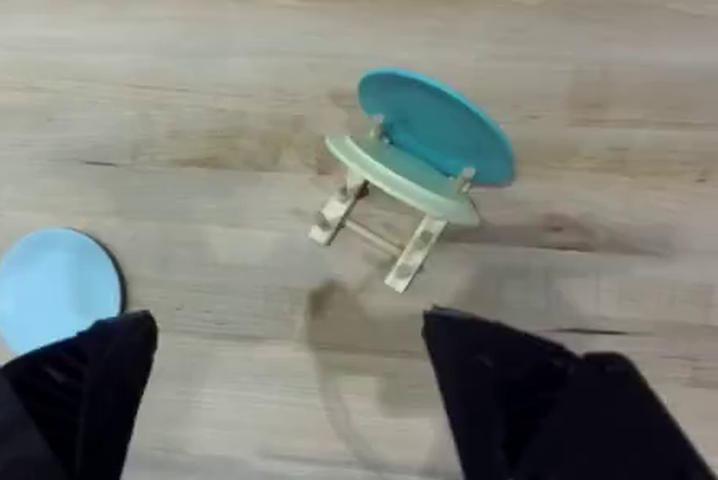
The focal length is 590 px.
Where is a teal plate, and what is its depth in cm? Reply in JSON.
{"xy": [438, 128], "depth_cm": 37.0}
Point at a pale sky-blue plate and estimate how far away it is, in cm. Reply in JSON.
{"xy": [58, 288], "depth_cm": 49.2}
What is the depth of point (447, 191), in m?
0.363
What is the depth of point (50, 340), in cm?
49.2
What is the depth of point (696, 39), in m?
0.420
